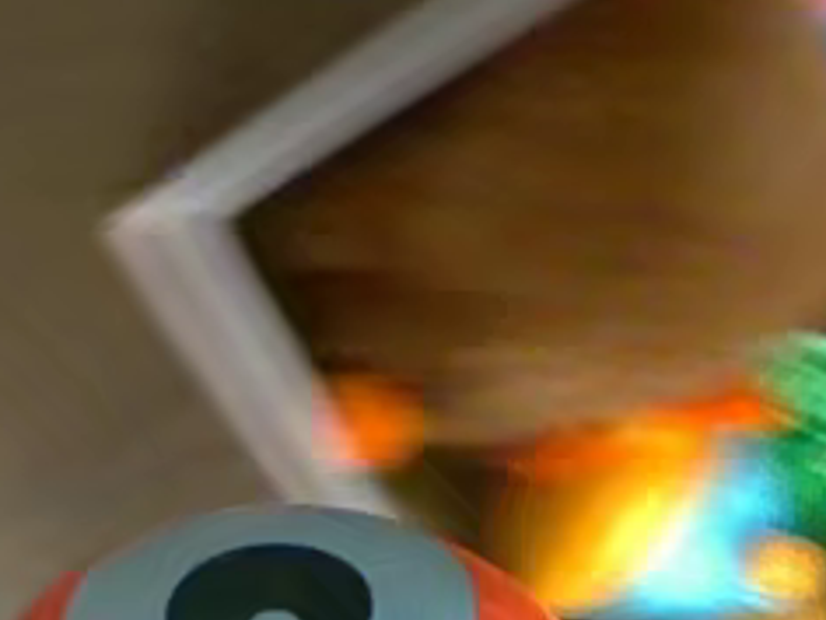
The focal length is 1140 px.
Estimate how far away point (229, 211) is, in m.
0.25
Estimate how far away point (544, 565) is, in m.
0.23
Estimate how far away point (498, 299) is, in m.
0.21
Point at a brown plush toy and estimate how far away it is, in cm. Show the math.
Position in the image: (628, 208)
Edge pixels: (497, 52), (705, 389)
Apparent size = √((705 - 497)² + (389 - 52)²) = 396 px
True size ≈ 7.4 cm
Distance = focal length · true size / apparent size = 1140 · 7.4 / 396 = 21.3 cm
